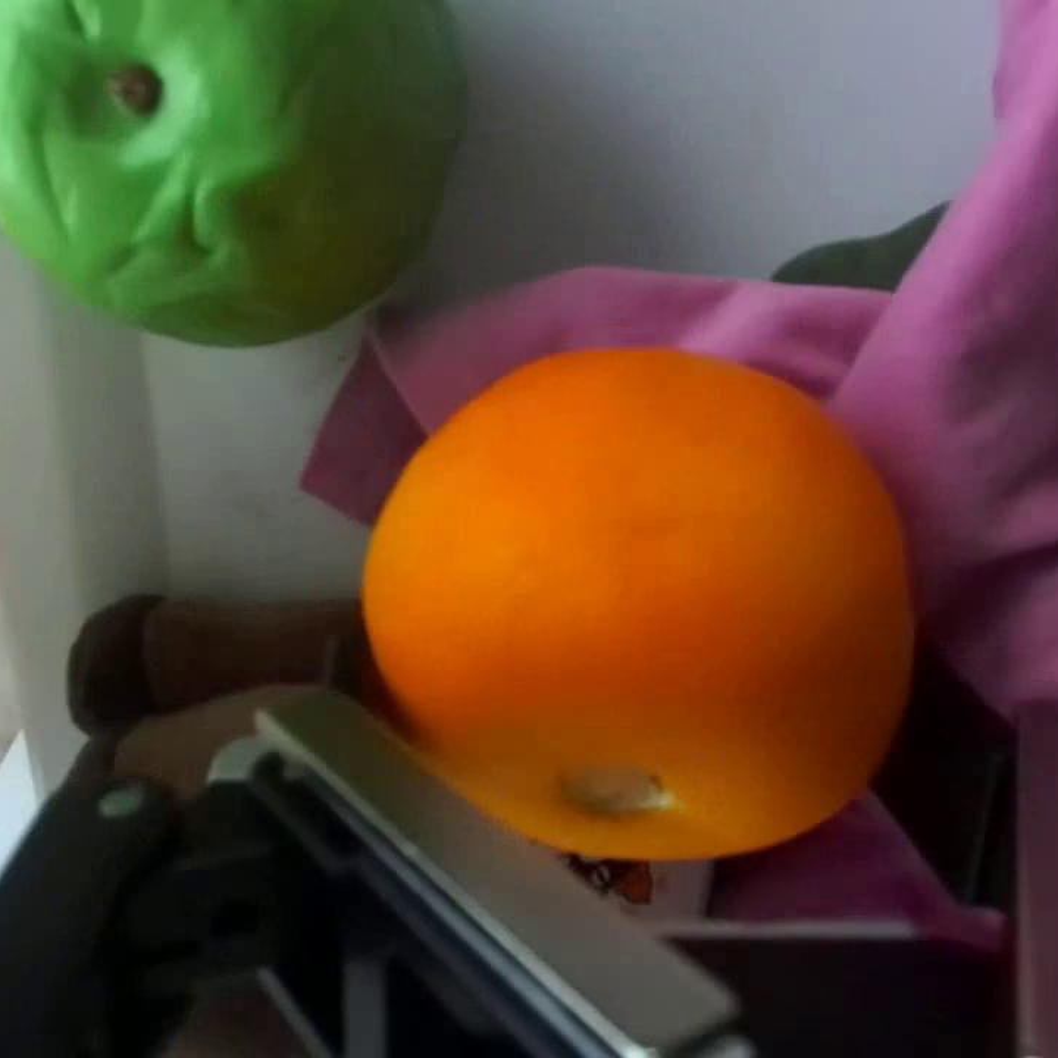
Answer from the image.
Operator: What width must the gripper clear to close on the orange fruit? Answer in cm.
Robot: Just about 6.8 cm.
Operator: How far into the scene is the orange fruit, counting from the camera? Answer in cm.
Robot: Roughly 12.0 cm.
